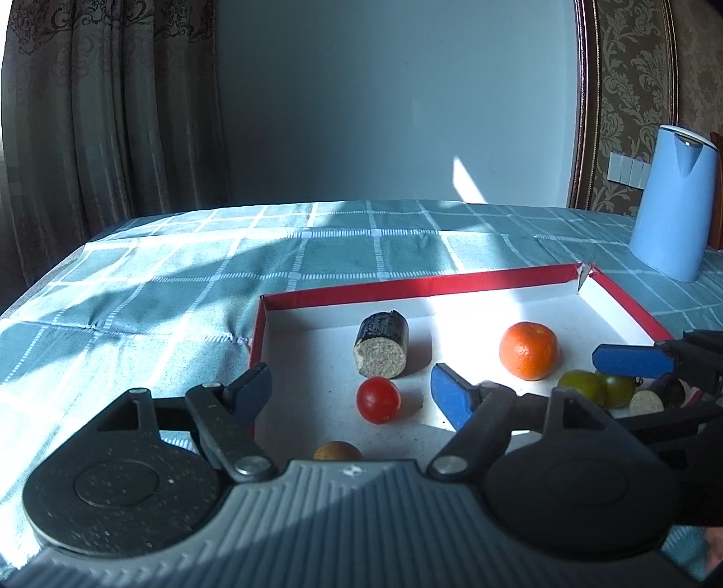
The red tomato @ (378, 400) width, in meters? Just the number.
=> 0.025
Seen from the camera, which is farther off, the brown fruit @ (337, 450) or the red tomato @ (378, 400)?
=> red tomato
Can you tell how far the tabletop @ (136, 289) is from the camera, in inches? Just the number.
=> 12.7
